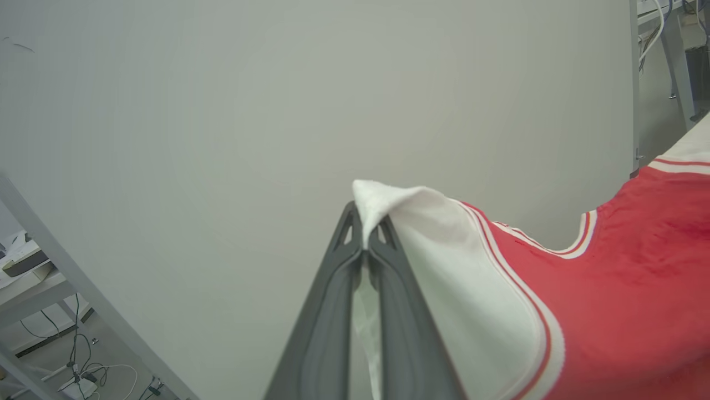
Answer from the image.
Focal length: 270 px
[request] Distance of the surface at (610, 131) from the lens? Give it in inches. Leave out the unit.
[reply] 22.8
